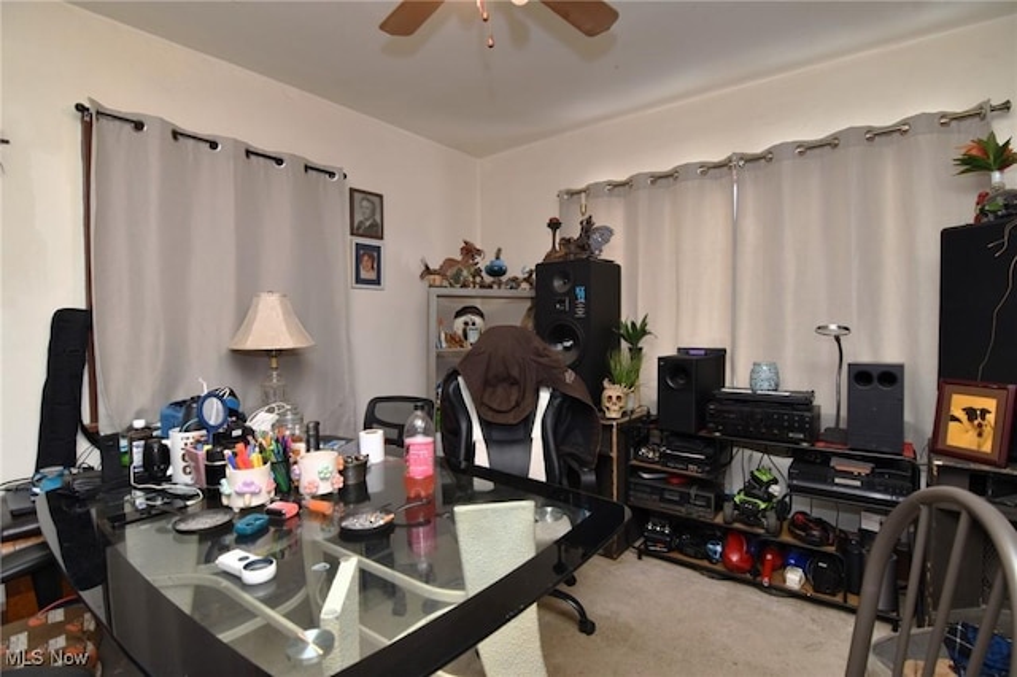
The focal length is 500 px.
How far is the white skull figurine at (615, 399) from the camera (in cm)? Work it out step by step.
Edge pixels: (609, 380), (609, 419)
True size ~ 20.6 cm
Size in pixels = 419 - 380 = 39 px
Distance = focal length * true size / size in pixels = 500 * 20.6 / 39 = 264.1 cm
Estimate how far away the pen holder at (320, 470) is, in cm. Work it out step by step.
Edge pixels: (320, 450), (320, 495)
True size ~ 13.0 cm
Size in pixels = 495 - 450 = 45 px
Distance = focal length * true size / size in pixels = 500 * 13.0 / 45 = 144.4 cm
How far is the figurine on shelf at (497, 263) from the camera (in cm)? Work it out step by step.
Edge pixels: (501, 249), (484, 273)
True size ~ 19.9 cm
Size in pixels = sqrt((501 - 484)**2 + (273 - 249)**2) = 29 px
Distance = focal length * true size / size in pixels = 500 * 19.9 / 29 = 343.1 cm
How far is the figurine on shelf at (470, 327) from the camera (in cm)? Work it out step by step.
Edge pixels: (468, 304), (468, 345)
True size ~ 26.9 cm
Size in pixels = 345 - 304 = 41 px
Distance = focal length * true size / size in pixels = 500 * 26.9 / 41 = 328.0 cm
